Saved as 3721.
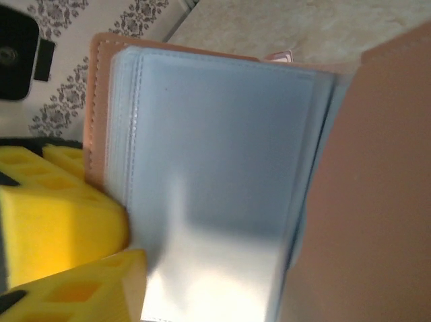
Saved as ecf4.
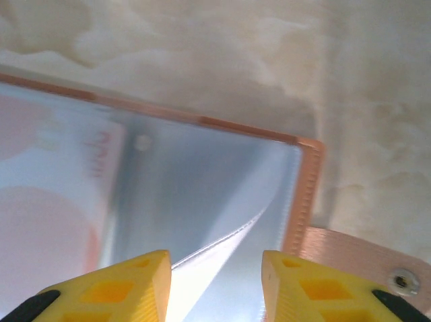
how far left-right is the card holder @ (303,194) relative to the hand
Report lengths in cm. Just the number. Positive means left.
-3.9
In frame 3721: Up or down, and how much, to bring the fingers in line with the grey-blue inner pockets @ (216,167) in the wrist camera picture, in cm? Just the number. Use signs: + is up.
3.6
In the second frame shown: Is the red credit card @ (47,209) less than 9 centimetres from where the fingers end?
yes
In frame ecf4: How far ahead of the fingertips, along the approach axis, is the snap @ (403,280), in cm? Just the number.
2.4
